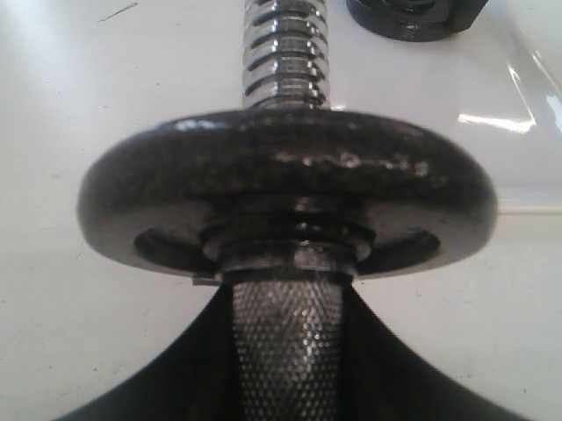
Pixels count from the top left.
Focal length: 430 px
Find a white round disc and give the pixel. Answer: Not in frame.
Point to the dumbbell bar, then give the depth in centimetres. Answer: <285, 53>, 9 centimetres
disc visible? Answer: Yes.
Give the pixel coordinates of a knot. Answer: Not in frame.
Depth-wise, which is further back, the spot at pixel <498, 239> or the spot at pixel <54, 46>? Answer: spot at pixel <54, 46>
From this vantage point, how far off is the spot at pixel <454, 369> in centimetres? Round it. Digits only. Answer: 17
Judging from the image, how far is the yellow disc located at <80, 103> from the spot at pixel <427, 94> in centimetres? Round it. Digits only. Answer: Yellow disc not found.
